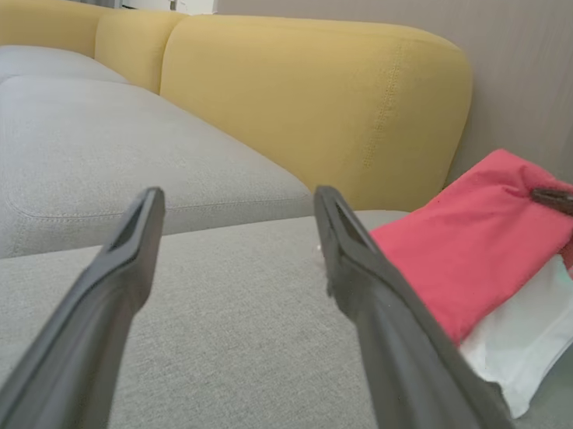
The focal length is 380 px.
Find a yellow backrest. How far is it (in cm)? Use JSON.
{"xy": [338, 94], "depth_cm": 76.4}
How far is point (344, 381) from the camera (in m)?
0.243
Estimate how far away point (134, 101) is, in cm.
111.3
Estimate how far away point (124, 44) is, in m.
1.936
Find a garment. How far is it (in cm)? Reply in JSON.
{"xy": [476, 242], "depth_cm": 31.6}
